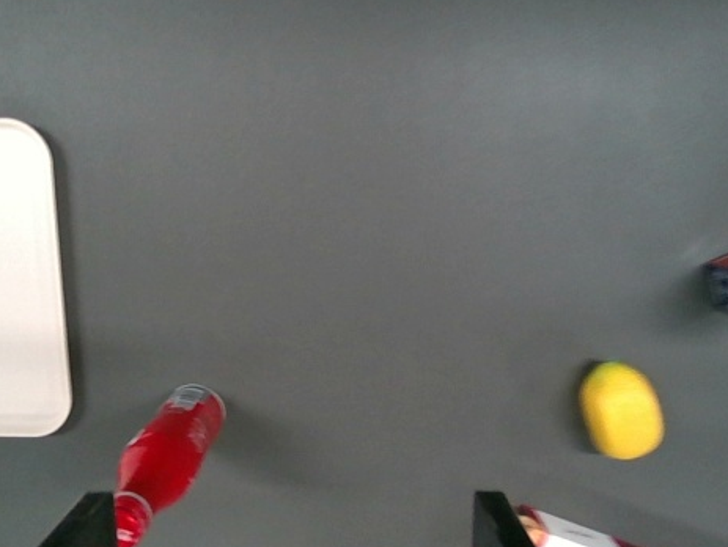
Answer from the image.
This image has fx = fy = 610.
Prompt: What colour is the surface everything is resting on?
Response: Plain grey

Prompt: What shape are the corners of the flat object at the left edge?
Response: The corners that can be seen are rounded.

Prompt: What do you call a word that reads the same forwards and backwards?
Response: A palindrome

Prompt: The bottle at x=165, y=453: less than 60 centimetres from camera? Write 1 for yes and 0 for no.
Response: 1

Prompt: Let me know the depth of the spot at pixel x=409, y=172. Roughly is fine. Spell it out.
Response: forty-nine centimetres

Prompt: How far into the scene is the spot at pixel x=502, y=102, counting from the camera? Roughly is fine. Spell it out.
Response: forty-nine centimetres

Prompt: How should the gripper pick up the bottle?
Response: Grip gently across its middle

